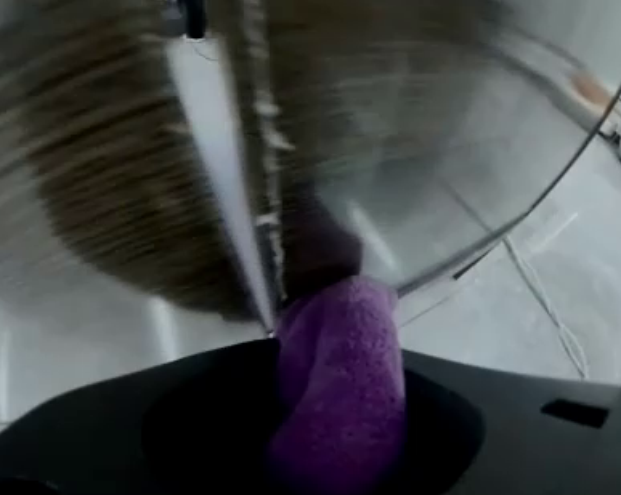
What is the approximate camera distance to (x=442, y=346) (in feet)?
1.318

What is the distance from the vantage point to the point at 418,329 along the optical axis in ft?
1.358

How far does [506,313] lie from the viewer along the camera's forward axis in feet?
1.426

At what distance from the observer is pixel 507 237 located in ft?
1.720

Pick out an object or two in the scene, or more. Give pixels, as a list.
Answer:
- purple cloth (337, 367)

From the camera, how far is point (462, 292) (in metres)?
0.452
